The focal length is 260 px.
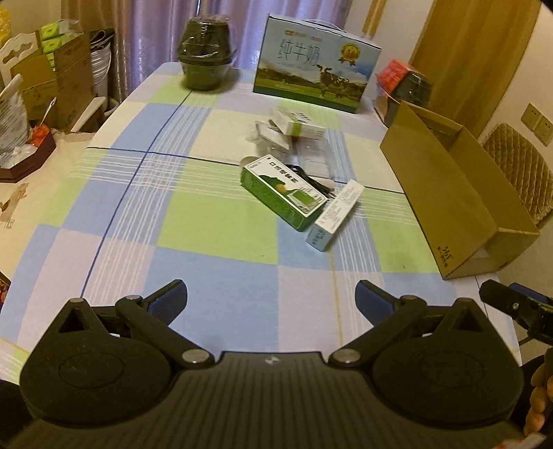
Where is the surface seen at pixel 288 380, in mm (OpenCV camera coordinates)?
(4, 37, 52)

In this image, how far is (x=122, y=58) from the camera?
1.128 metres

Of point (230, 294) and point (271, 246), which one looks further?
point (271, 246)

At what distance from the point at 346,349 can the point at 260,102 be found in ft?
1.912

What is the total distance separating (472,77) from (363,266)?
898 millimetres

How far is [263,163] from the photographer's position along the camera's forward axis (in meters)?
0.365

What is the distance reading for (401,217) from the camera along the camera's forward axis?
0.408m

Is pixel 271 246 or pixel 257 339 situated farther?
pixel 271 246

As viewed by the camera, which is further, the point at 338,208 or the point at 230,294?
the point at 338,208

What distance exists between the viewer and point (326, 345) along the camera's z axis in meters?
0.248

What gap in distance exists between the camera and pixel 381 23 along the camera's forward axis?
757 mm

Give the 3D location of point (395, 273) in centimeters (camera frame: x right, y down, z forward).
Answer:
(17.4, 7.4, 32.9)

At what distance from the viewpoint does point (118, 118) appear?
42.2 centimetres

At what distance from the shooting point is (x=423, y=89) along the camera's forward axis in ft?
1.646

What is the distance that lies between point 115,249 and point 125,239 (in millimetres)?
18

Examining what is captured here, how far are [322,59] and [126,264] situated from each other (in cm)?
56.3

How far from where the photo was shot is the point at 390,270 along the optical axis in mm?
330

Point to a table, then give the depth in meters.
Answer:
(145, 207), 0.315 meters
